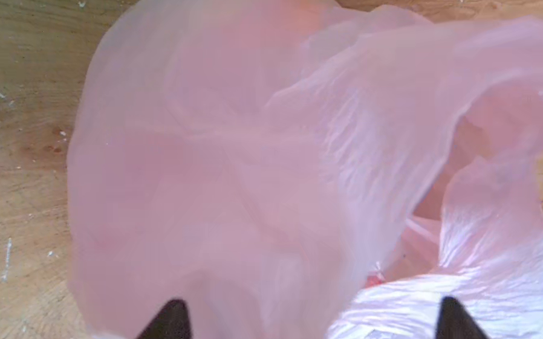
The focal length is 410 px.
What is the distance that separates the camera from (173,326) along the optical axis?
9.5 cm

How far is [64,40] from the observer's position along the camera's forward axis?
280mm

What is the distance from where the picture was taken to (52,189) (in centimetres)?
27.5

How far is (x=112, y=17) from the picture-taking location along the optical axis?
11.42 inches

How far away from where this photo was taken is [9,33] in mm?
270

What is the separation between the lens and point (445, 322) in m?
0.092

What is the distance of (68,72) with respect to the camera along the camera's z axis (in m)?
0.280

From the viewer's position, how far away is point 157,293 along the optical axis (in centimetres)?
18.1

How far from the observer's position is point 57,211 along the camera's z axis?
0.275 m
